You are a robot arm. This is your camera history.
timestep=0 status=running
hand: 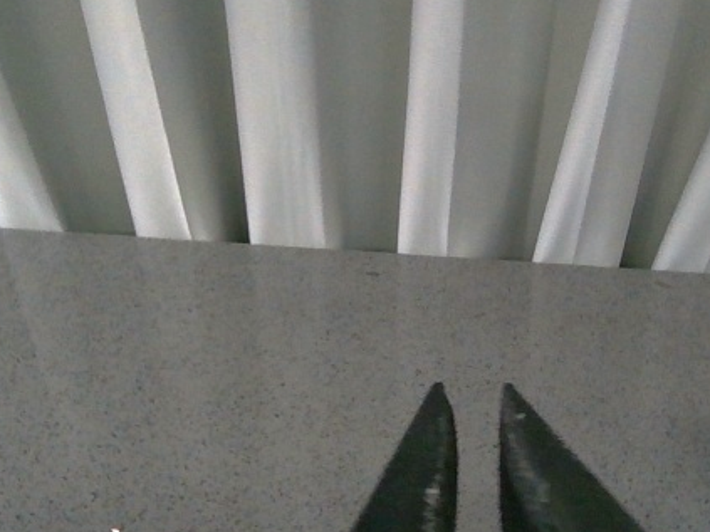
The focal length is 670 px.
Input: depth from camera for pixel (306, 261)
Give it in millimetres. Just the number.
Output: 670
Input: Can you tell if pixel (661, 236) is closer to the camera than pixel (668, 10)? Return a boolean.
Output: false
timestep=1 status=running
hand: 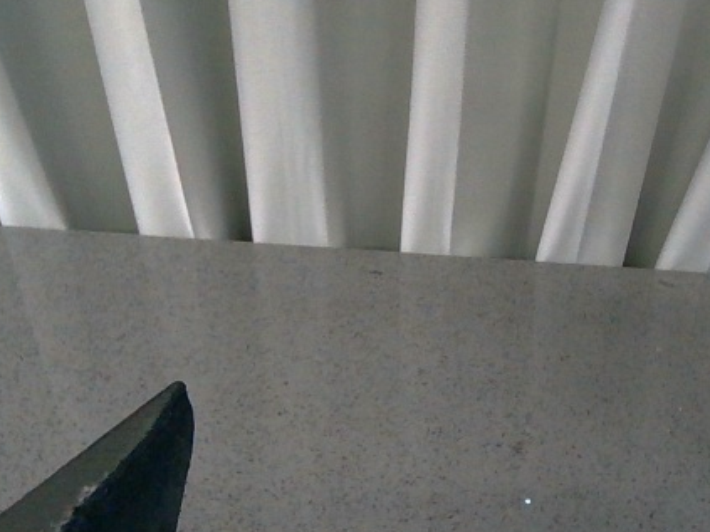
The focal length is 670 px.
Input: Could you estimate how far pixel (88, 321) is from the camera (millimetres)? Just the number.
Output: 589
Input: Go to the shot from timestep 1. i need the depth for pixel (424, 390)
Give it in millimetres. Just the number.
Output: 503
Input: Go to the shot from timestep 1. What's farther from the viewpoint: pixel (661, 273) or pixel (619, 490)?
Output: pixel (661, 273)
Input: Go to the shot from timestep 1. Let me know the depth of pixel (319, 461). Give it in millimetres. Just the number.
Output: 444
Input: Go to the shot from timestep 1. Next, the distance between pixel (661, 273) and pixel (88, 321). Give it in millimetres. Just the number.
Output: 531
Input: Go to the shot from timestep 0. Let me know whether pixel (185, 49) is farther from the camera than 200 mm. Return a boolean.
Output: true
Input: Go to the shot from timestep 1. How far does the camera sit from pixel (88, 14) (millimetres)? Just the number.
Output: 586
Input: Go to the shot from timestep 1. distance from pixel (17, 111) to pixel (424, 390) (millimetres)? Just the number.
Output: 466
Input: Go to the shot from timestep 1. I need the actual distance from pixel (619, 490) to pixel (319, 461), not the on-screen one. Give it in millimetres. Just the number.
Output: 194
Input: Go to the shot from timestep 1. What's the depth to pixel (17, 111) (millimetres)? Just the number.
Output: 652
